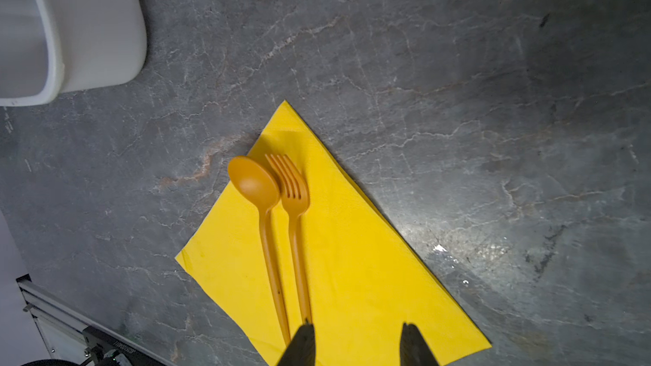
Query: Taking the gripper as zero, is the fork near (296, 191)'s sideways error toward the camera's right or left?
Result: left
Query: If the arm jogs its gripper a bit to the left in the camera image, does that move it away from or toward the fork near (296, 191)?
Result: toward
